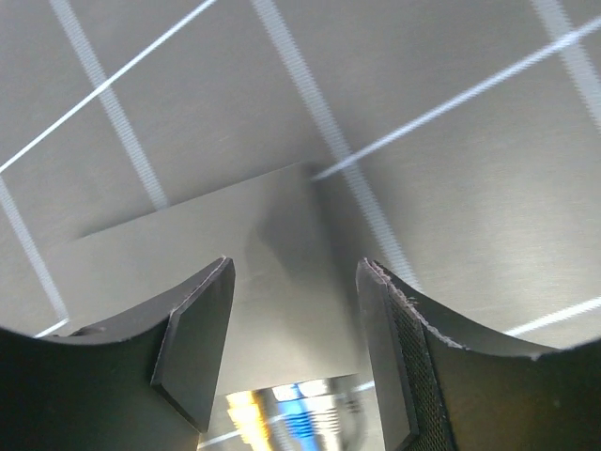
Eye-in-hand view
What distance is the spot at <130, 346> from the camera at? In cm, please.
6.3 cm

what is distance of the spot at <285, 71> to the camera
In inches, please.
7.2 in

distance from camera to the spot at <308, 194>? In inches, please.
7.4 in

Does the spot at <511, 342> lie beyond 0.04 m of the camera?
Yes

